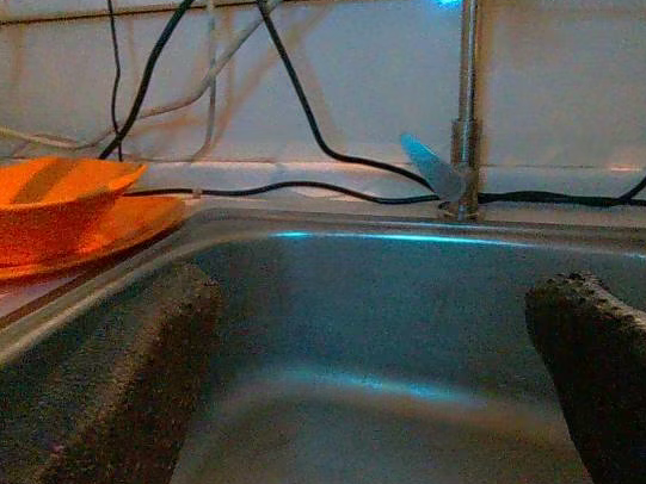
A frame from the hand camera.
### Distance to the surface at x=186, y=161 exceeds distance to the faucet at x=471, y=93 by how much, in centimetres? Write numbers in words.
Seventeen centimetres

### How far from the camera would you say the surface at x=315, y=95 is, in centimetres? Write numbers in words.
Forty-eight centimetres

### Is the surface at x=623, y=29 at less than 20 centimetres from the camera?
No

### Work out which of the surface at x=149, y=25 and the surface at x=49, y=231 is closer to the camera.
The surface at x=49, y=231

